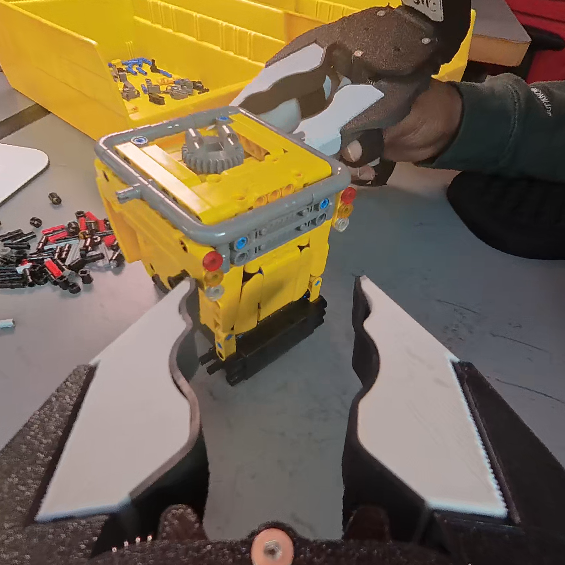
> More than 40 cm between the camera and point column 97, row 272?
no
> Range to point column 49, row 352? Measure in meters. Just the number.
0.213
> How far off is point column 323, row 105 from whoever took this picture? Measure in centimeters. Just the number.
30.0
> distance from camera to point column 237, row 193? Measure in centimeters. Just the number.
15.1
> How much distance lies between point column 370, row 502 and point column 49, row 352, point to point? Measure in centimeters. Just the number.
21.0
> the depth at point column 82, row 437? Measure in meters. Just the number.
0.070
